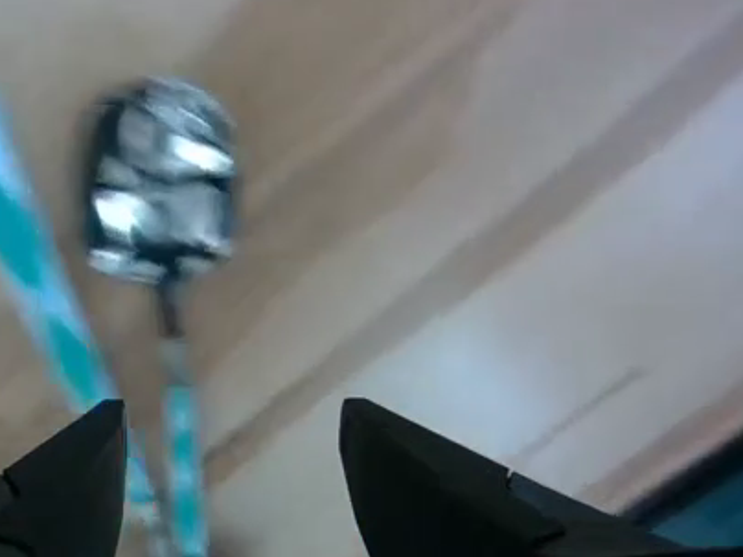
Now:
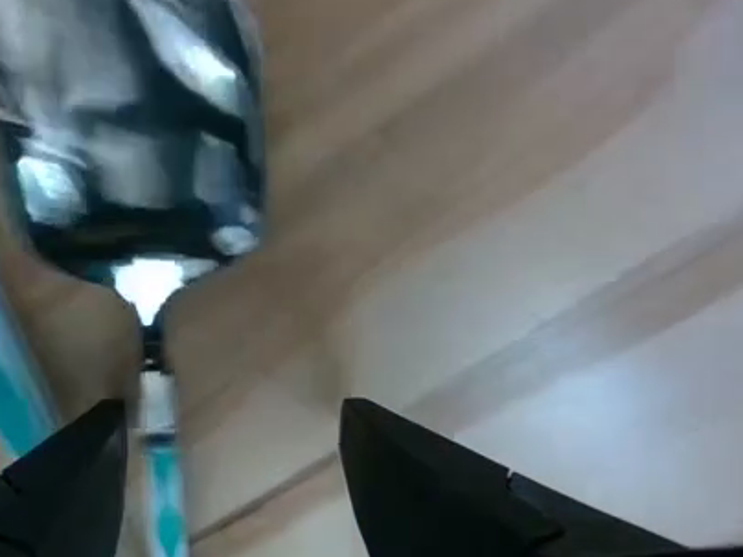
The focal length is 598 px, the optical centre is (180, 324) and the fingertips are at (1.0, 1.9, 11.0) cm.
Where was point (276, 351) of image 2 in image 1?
[250, 317]
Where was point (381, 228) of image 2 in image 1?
[303, 236]
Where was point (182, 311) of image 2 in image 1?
[190, 293]
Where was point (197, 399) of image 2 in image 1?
[202, 353]
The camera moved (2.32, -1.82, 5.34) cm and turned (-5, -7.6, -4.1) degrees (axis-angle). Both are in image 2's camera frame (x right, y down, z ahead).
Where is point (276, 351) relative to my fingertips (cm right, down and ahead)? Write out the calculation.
Same point in image 1: (250, 317)
Lens distortion: small
Corrected for the turn = (250, 317) rotated by (5, 7.6, 4.1) degrees = (335, 272)
Disparity in y = 272 - 351 = -79 px
Pixels from centre = 272 - 324 = -52 px
Depth = (focal length * move down - pixels from centre * move ahead) / disparity = (598 * (-1.82) - (-52) * 5.34) / (-79) = (-1088.36 - (-277.68)) / (-79) = -810.68 / (-79) = 10.3 cm
Right of the camera = (x - centre x) * depth / focal length = (276 - 180) * 10.3 / 598 = 1.7 cm
Down from the camera = (y - centre y) * depth / focal length = (351 - 324) * 10.3 / 598 = 0.5 cm
Offset = (right, down, depth) - fingertips = (1.7, 0.5, 10.3) - (1.0, 1.9, 11.0) = (0.7, -1.4, -0.7) cm
If I closed now, would that point be between the fingertips? maybe
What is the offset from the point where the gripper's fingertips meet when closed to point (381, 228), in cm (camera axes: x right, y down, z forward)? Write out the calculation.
Same point in image 1: (303, 236)
Lens distortion: small
Corrected for the turn = (303, 236) rotated by (5, 7.6, 4.1) degrees = (400, 190)
Disparity in y = 190 - 228 = -38 px
Pixels from centre = 190 - 324 = -134 px
Depth = (focal length * move down - pixels from centre * move ahead) / disparity = (598 * (-1.82) - (-134) * 5.34) / (-38) = (-1088.36 - (-715.56)) / (-38) = -372.8 / (-38) = 9.8 cm
Right of the camera = (x - centre x) * depth / focal length = (381 - 180) * 9.8 / 598 = 3.3 cm
Down from the camera = (y - centre y) * depth / focal length = (228 - 324) * 9.8 / 598 = -1.6 cm
Offset = (right, down, depth) - fingertips = (3.3, -1.6, 9.8) - (1.0, 1.9, 11.0) = (2.3, -3.5, -1.2) cm
If I closed now, would that point be between the fingertips? no
